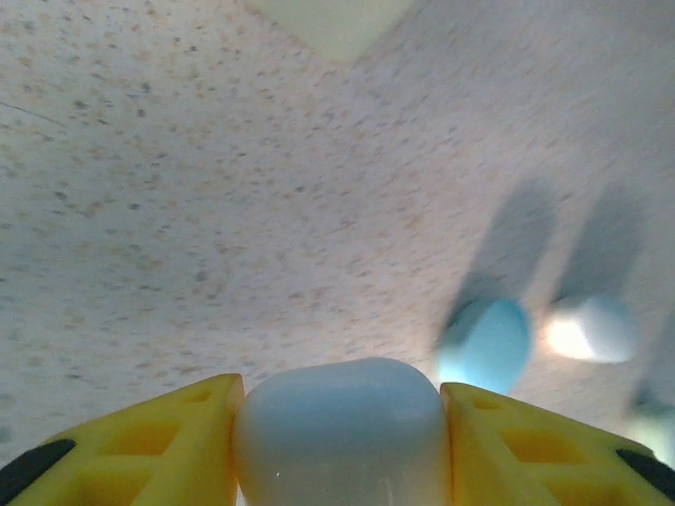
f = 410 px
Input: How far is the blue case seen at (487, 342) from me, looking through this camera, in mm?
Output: 208 millimetres
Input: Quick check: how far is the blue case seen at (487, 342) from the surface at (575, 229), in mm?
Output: 140 millimetres
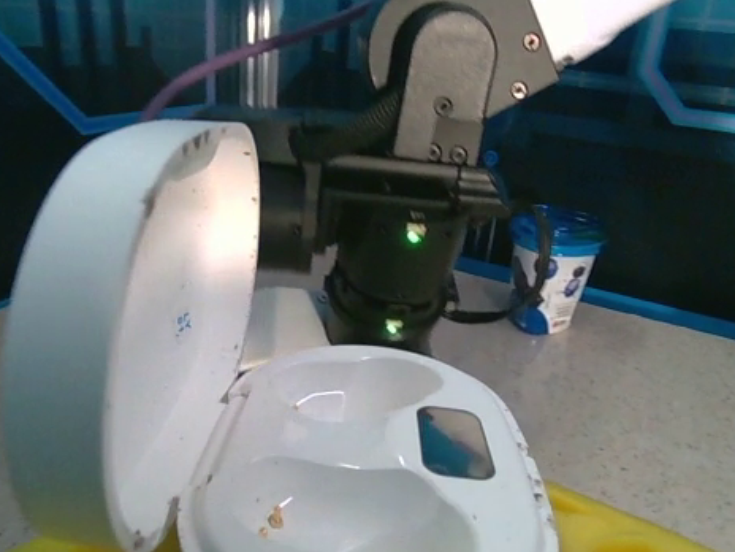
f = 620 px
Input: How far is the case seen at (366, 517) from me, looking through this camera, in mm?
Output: 60 millimetres
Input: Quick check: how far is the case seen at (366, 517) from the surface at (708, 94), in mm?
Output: 723 millimetres
